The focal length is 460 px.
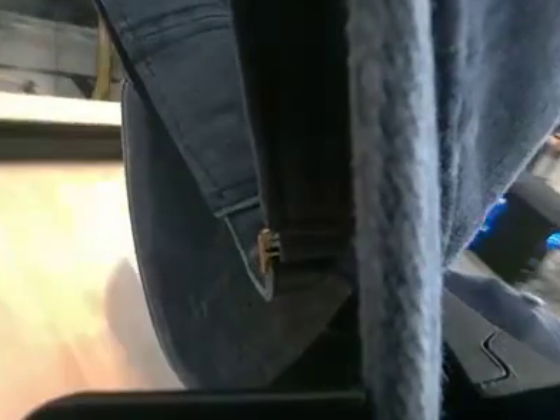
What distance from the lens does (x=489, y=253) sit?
276.6 cm

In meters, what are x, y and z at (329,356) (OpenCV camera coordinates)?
(0.007, 0.021, 0.065)

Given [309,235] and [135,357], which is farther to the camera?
[135,357]

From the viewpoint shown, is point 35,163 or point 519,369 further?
point 35,163

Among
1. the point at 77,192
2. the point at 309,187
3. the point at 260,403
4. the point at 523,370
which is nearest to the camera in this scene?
the point at 260,403

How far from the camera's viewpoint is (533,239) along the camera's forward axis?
251.9 centimetres

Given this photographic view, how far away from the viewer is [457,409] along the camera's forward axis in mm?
59

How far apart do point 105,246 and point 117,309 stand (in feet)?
0.31

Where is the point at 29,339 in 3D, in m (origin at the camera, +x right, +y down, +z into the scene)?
(-0.204, 0.107, 0.418)

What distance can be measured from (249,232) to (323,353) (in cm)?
7.4

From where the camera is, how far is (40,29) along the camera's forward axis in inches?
130.60

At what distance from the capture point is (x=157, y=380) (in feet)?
1.37

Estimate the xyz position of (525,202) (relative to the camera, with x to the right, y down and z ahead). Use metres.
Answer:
(1.479, -0.047, 2.587)

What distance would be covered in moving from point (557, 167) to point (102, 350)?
329.5 cm

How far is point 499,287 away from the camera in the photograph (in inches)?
12.81

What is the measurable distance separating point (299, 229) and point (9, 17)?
3.61 meters

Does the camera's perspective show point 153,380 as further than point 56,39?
No

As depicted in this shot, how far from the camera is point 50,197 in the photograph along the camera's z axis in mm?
579

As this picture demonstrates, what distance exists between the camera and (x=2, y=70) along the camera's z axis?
8.998 feet

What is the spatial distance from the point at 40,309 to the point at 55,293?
21 mm

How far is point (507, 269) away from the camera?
2650 mm

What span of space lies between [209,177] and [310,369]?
8.9 centimetres

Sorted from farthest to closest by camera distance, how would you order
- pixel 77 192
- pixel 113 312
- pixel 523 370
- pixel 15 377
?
pixel 77 192 > pixel 113 312 > pixel 15 377 > pixel 523 370
